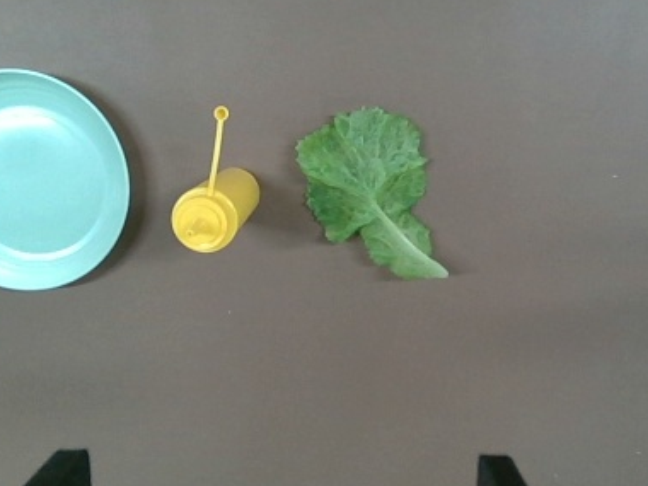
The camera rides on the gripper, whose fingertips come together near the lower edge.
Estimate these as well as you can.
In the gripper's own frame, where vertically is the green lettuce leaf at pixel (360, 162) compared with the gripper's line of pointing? Nudge it 3 in up.
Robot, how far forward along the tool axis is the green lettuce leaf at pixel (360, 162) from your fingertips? Still 17 in.
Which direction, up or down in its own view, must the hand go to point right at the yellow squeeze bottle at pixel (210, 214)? In the picture, up.
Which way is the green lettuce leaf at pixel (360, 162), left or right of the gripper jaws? Confirmed: right.
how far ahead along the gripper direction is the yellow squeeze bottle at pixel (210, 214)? 12 in from the fingertips.
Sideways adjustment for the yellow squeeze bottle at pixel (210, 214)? 3 in to the left, approximately.
